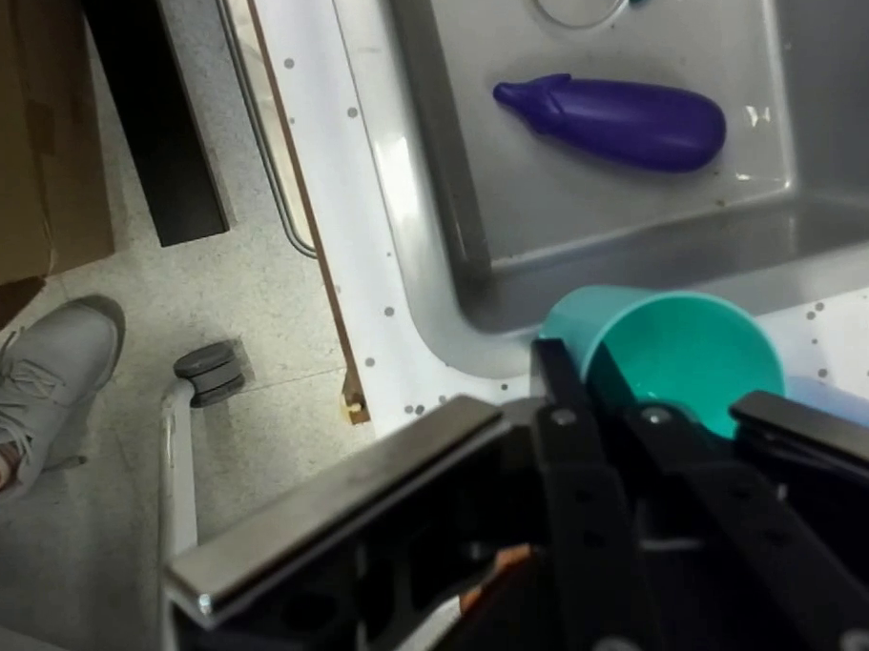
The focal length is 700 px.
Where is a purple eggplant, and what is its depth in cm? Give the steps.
Pixel: (647, 125)
Opposite edges: (501, 103), (724, 138)
Size in the image = √((724 - 501)² + (138 - 103)²) = 226 px
True size ≈ 8.2 cm
Depth = focal length · true size / size in the image = 700 · 8.2 / 226 = 25.4 cm
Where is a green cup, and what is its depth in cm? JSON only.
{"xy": [689, 349], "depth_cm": 18.3}
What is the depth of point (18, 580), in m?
0.826
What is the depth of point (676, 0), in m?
0.258
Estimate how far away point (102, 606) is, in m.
0.841
